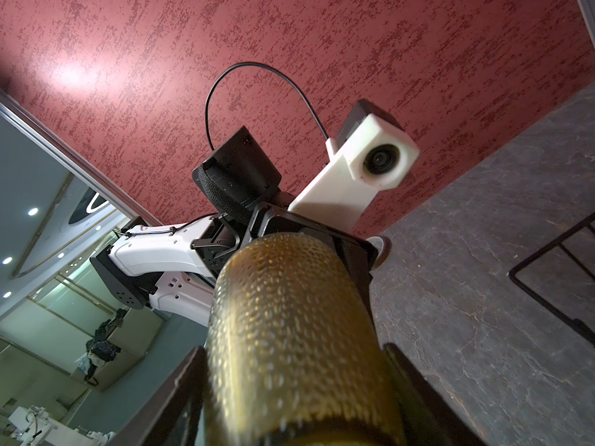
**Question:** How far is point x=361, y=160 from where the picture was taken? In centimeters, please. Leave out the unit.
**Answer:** 14.9

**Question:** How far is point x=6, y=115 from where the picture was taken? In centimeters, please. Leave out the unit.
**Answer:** 57.8

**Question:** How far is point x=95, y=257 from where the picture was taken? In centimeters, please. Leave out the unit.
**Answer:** 35.6

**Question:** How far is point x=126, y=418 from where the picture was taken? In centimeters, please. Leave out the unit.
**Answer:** 312.2

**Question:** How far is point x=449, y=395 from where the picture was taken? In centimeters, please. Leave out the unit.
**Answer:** 32.5

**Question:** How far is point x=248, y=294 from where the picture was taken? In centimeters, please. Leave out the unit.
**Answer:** 8.9

